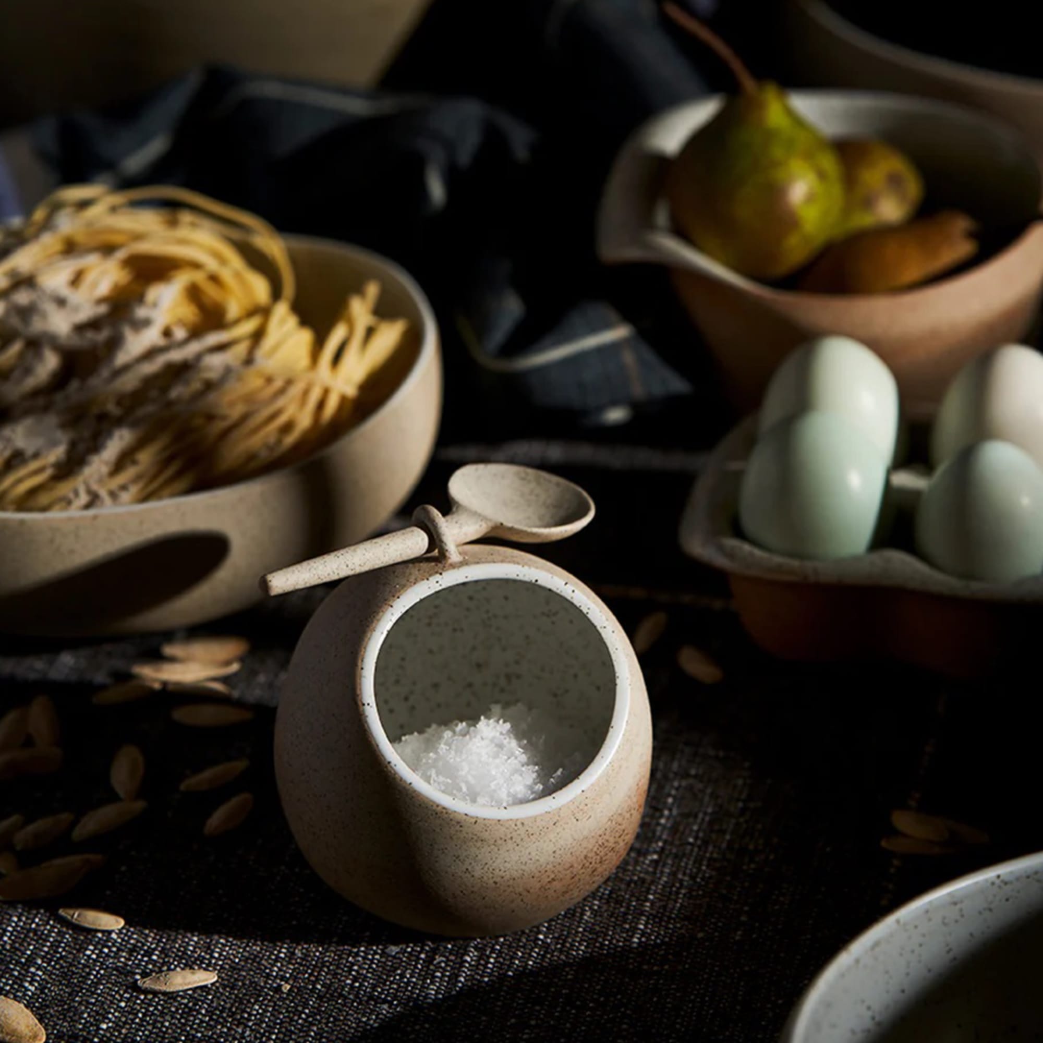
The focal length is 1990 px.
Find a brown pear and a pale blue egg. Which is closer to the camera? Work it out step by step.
Brown pear: pixel (895, 255), depth ~ 70.1 cm
Pale blue egg: pixel (812, 488), depth ~ 60.6 cm
Depths: 60.6 < 70.1
Closer: pale blue egg
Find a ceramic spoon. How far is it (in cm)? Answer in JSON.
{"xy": [467, 522], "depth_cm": 55.7}
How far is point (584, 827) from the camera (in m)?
0.532
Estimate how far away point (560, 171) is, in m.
0.828
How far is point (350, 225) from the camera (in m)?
0.843
